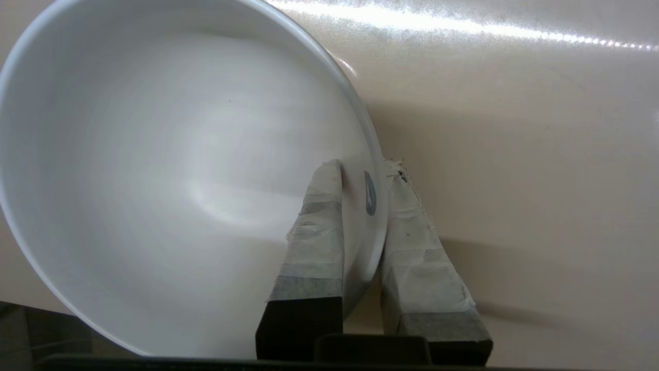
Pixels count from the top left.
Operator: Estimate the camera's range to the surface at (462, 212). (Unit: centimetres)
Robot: 15.8 centimetres
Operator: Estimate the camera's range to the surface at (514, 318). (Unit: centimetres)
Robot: 17.0 centimetres
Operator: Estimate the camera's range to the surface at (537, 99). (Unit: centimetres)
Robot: 13.9 centimetres
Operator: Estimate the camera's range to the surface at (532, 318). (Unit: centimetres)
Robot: 16.8 centimetres
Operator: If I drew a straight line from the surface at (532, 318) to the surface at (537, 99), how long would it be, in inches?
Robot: 4.3 inches
